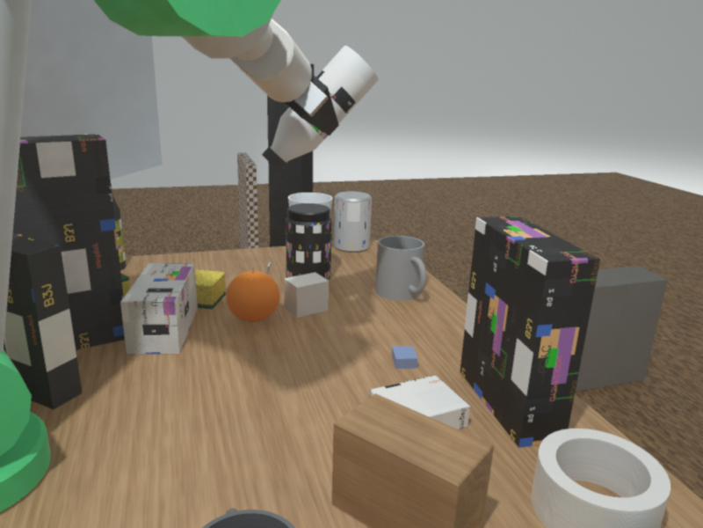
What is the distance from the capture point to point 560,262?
1.715ft

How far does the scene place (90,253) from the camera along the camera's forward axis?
2.367 ft

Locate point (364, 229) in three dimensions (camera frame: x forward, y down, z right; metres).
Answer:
(1.144, -0.069, 0.025)

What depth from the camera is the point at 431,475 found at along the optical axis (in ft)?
1.39

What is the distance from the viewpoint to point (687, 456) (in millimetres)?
1777

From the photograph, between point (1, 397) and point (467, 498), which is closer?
point (467, 498)

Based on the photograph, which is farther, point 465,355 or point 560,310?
point 465,355

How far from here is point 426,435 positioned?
464 mm

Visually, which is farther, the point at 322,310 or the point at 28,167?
the point at 322,310

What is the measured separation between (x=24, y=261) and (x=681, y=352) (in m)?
2.55

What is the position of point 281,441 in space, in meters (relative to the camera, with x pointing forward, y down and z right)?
(0.587, 0.181, -0.071)

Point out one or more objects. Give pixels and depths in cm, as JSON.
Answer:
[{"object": "jar", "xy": [308, 240], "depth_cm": 94.6}, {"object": "block", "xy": [404, 357], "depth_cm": 72.9}, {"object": "mug", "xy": [400, 267], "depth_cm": 91.6}]

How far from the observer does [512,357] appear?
0.59 metres

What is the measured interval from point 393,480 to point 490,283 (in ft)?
0.86

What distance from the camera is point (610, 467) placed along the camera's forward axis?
1.738 feet

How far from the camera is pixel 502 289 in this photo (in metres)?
0.61

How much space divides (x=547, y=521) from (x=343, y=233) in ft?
2.41

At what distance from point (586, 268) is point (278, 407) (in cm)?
35.5
